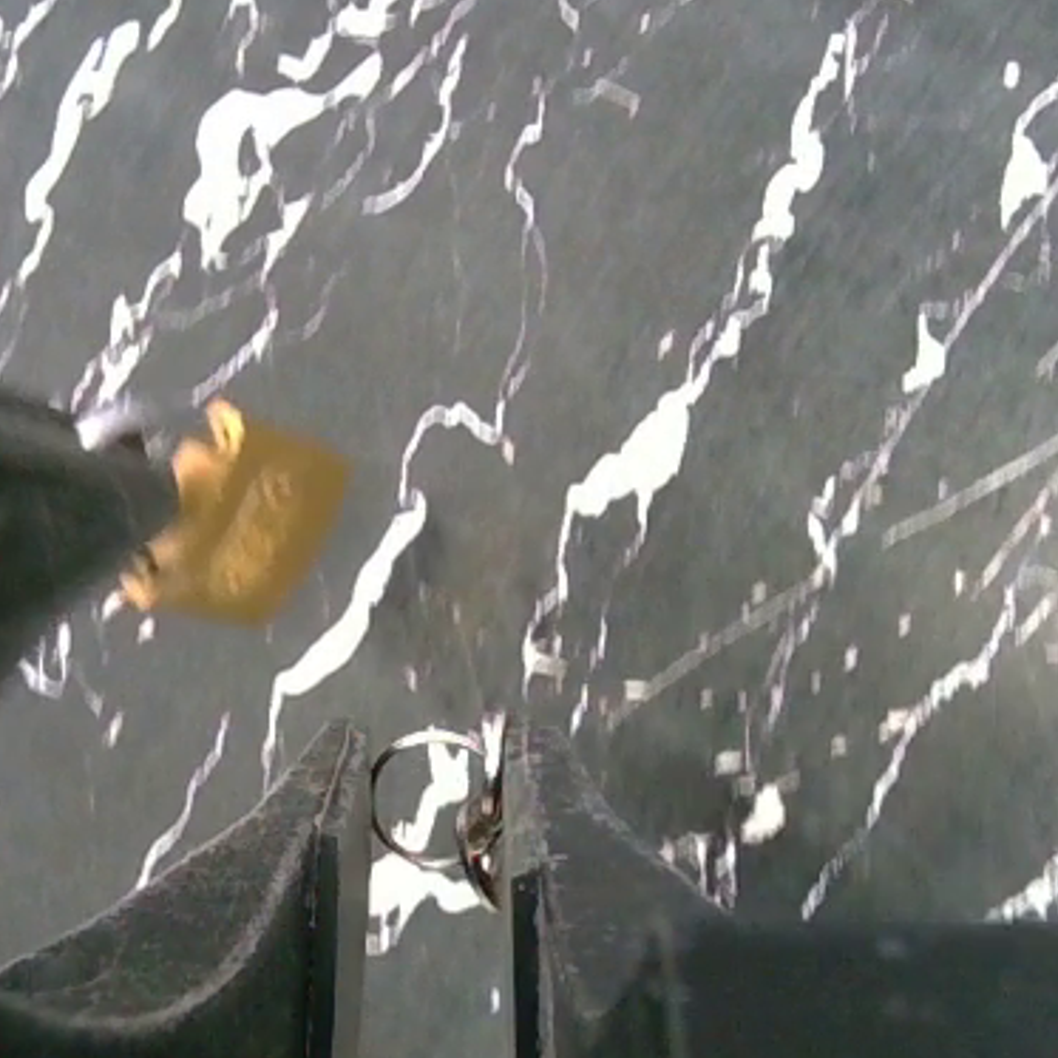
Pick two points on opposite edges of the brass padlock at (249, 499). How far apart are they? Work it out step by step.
Actual size: about 3.7 cm
Edges: (199, 614), (279, 432)
Apparent size = sqrt((279 - 199)^2 + (614 - 432)^2) = 199 px
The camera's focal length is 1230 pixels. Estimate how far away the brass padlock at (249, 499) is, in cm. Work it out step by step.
Depth = focal length * actual size / apparent size = 1230 * 3.7 / 199 = 22.9 cm
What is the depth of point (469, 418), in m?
0.247
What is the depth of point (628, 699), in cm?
22.6
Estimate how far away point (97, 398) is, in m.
0.290
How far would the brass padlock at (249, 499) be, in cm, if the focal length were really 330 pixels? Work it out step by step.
Depth = focal length * actual size / apparent size = 330 * 3.7 / 199 = 6.1 cm
